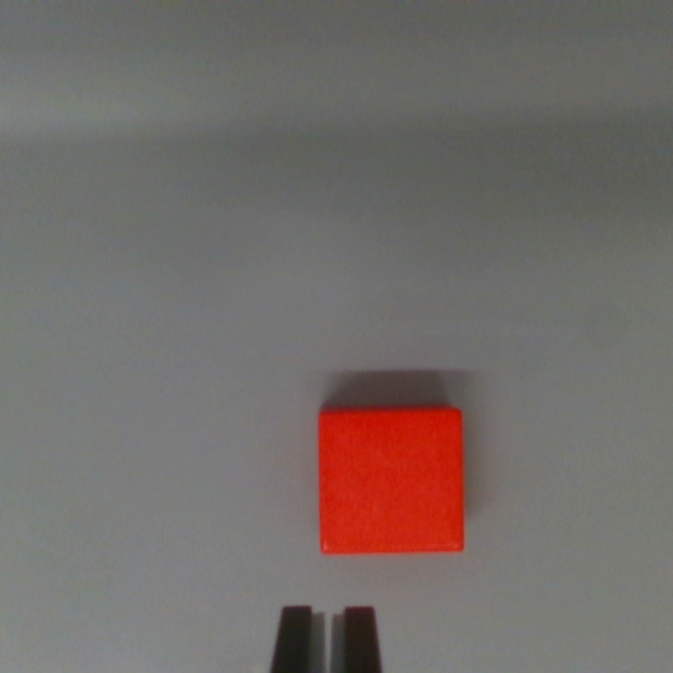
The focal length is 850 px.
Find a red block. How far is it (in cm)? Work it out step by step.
Position in the image: (391, 497)
Edges: (390, 408), (392, 551)
Size in the image = √((392 - 390)² + (551 - 408)²) = 143 px
Physical size ≈ 4.3 cm
Depth = focal length · physical size / size in the image = 850 · 4.3 / 143 = 25.6 cm
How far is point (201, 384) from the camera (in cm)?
28.2
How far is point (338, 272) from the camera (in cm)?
28.4
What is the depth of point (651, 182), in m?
0.286
